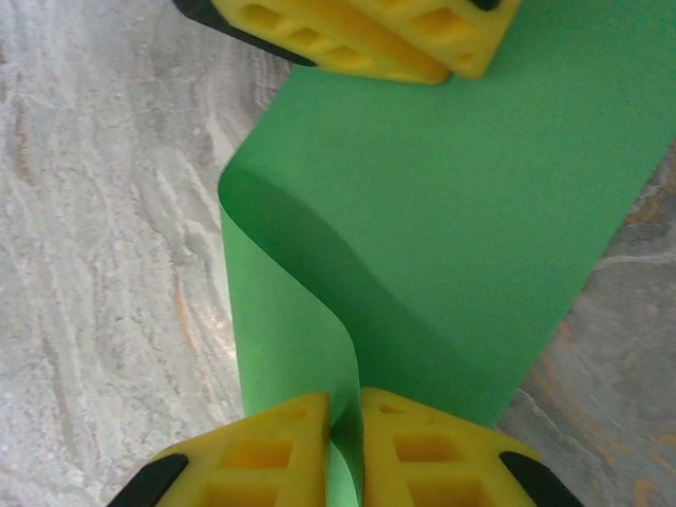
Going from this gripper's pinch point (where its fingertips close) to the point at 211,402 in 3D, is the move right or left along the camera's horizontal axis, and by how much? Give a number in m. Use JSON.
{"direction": "left", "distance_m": 0.040}

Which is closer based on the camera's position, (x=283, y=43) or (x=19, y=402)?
(x=283, y=43)

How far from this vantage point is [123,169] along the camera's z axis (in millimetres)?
143

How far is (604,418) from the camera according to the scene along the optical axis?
9.6 centimetres

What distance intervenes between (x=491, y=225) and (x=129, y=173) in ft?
0.39

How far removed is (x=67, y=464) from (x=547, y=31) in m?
0.20

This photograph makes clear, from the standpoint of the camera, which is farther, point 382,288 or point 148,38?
point 148,38

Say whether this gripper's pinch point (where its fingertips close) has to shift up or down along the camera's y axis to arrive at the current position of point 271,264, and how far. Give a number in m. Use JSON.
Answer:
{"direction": "up", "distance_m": 0.032}

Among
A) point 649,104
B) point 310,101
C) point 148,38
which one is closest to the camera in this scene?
point 649,104

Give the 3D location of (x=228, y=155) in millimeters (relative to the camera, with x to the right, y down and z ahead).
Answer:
(-35, -31, 131)

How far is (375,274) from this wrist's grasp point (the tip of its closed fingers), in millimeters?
38

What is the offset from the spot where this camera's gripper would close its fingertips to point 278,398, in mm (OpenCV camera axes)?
(-18, 4, 19)

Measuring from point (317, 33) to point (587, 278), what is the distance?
0.292 ft

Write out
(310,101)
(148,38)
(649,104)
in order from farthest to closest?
1. (148,38)
2. (310,101)
3. (649,104)

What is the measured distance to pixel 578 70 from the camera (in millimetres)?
99

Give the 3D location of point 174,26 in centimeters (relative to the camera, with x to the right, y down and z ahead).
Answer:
(-5.7, -7.9, 14.2)

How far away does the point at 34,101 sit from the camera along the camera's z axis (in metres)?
0.16

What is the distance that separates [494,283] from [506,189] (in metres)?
0.02

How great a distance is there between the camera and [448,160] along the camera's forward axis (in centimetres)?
10.9

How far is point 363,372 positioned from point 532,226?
58mm

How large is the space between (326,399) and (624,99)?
9.8 cm

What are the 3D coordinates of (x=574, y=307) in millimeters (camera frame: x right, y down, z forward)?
(57, 13, 100)

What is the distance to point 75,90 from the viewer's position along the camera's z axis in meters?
0.15

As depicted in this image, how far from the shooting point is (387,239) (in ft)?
0.37

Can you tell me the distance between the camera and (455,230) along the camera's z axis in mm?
108

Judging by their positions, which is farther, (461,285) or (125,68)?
(125,68)

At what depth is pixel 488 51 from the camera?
86 mm
